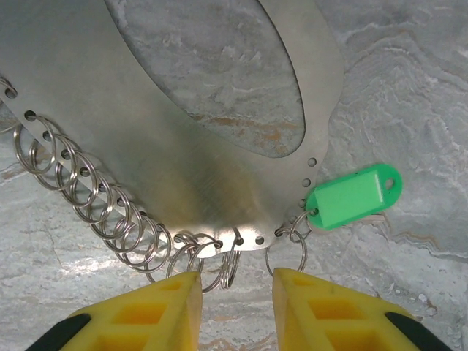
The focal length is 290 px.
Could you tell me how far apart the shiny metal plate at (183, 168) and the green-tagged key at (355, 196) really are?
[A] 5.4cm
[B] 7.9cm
B
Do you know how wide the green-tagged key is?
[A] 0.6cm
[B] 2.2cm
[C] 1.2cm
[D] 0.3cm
B
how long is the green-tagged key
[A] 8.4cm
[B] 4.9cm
B
